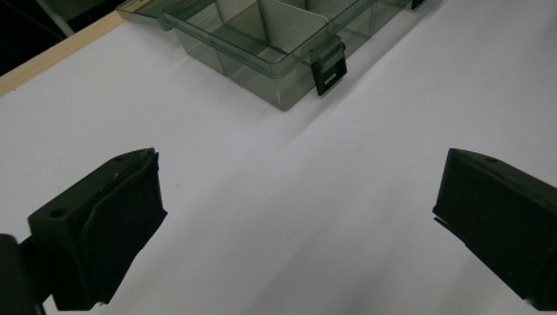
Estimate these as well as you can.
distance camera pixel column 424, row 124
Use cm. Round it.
17cm
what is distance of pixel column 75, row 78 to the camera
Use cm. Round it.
27cm
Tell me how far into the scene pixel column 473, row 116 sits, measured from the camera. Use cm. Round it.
17cm
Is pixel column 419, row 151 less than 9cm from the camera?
No
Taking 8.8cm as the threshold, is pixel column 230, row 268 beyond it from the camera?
Yes
